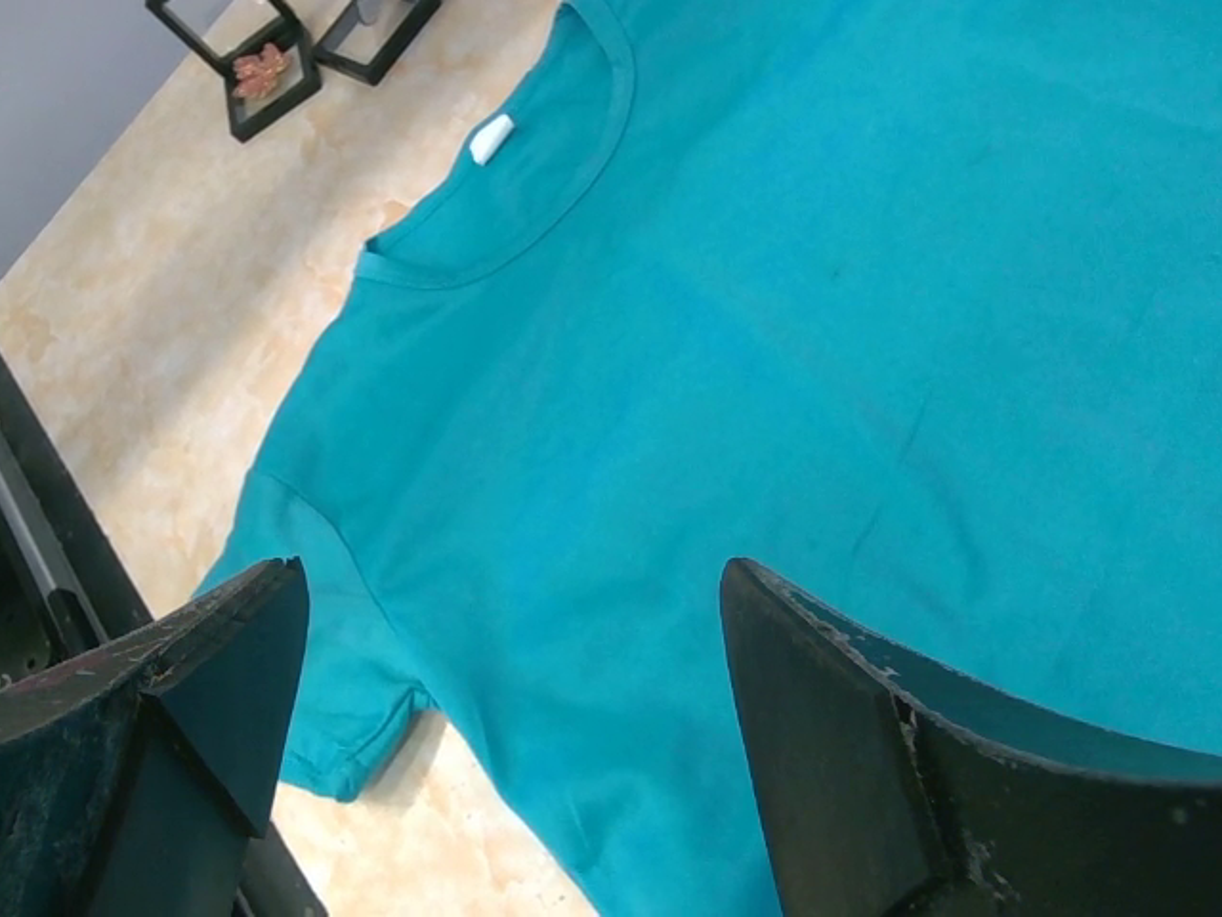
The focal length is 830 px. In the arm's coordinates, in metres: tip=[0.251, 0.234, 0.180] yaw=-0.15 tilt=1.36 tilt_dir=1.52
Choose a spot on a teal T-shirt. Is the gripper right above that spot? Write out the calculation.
Teal T-shirt: pixel (858, 310)
Where the gripper would land: (718, 722)
Error right in the image: about 0.071 m
Error up in the image: about 0.147 m
Image right, in the arm's axes = (cos(yaw), sin(yaw)) = (cos(-0.15), sin(-0.15)) = (0.989, -0.149)
Image up, in the arm's axes = (-sin(yaw), cos(yaw)) = (0.149, 0.989)
Move = error right * image right + error up * image up = 0.071 * (0.989, -0.149) + 0.147 * (0.149, 0.989) = (0.092, 0.135) m
Goal = tip + move = (0.251, 0.234) + (0.092, 0.135) = (0.343, 0.369) m
Distance to move = sqrt(0.092^2 + 0.135^2) = 0.163 m
Lined up (within 0.02 m)? 0.163 >= 0.02, so no
